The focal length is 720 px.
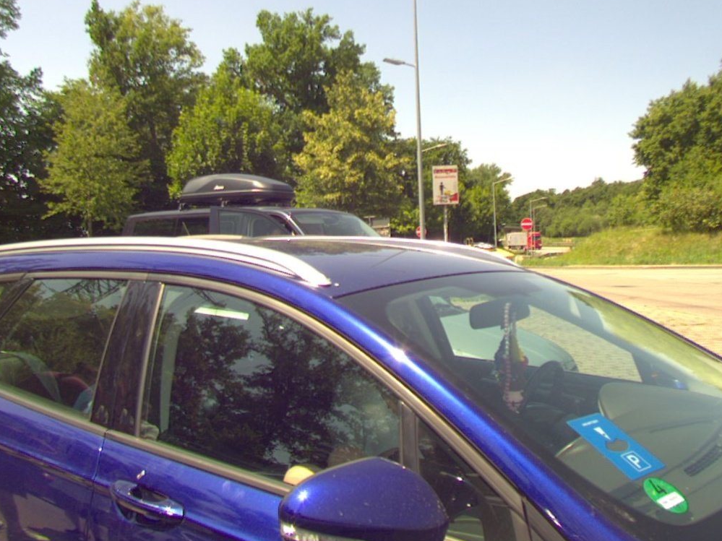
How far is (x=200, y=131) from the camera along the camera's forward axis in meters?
34.5

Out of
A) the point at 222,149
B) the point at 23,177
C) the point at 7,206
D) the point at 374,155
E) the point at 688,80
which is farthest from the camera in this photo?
the point at 688,80

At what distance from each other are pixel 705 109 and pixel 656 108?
17.8 ft

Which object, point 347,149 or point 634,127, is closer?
point 347,149

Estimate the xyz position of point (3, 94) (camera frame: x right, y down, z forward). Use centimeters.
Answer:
(-2065, -986, 3979)

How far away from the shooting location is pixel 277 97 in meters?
71.3

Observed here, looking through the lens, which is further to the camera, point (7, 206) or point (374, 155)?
point (7, 206)

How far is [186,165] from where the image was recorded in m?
33.9

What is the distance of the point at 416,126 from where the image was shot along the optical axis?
27.0 m

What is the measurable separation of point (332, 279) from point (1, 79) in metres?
38.6

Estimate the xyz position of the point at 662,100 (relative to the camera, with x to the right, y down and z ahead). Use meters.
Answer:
(20.74, -11.47, 51.03)

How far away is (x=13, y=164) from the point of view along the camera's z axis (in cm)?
3641

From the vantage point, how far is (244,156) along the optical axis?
33902mm

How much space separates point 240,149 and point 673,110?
100ft

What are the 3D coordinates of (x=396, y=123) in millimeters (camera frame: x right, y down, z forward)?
(1140, -4761, 24010)

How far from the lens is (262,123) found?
35697 millimetres

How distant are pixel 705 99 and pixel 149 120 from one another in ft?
121

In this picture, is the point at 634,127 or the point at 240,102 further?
the point at 634,127

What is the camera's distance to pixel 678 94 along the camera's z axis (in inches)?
1995

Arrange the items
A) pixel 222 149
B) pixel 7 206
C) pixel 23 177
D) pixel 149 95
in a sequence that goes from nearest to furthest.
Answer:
pixel 222 149
pixel 7 206
pixel 23 177
pixel 149 95

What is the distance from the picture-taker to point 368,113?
24.1m

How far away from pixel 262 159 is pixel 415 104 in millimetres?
10456

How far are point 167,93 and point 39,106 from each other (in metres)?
8.45
